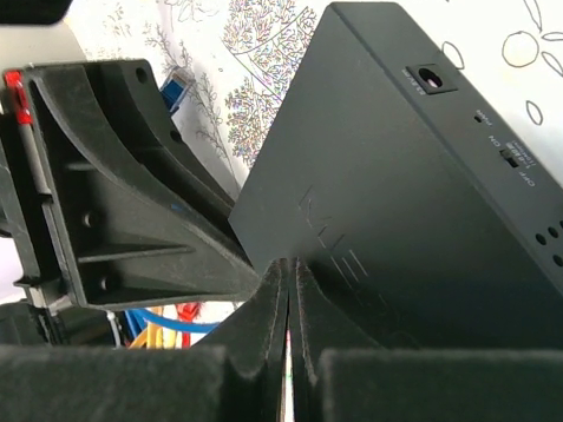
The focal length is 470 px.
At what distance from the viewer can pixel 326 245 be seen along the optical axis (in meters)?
0.138

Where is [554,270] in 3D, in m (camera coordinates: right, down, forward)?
(0.051, 0.011, 0.085)

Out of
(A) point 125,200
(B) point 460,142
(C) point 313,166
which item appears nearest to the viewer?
(B) point 460,142

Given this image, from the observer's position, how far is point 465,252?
3.87 inches

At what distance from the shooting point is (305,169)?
137 mm

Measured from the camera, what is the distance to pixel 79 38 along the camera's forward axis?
1.282ft

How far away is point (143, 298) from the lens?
19.6 cm

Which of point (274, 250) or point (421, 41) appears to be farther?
point (274, 250)

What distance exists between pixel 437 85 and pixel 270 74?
0.086 metres

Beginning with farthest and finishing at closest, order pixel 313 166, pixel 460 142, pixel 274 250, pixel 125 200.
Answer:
pixel 125 200, pixel 274 250, pixel 313 166, pixel 460 142

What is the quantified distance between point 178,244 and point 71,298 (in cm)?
5.6

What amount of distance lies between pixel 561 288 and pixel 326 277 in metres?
0.070

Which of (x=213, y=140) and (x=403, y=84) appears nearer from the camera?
(x=403, y=84)

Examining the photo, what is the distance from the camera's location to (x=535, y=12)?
0.097 meters

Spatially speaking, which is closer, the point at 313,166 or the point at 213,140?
the point at 313,166

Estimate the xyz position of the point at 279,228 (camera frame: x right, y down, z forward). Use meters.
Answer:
(-0.001, 0.006, 0.157)

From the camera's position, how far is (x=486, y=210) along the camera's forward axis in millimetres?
92

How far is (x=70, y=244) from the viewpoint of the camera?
0.187 metres

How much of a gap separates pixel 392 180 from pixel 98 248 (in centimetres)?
13.5

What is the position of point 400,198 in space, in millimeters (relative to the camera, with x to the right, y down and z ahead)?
(28, -3, 110)

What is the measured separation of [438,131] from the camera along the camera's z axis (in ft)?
0.320

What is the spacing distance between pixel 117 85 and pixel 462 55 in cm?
14.5

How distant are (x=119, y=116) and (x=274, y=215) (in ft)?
0.302
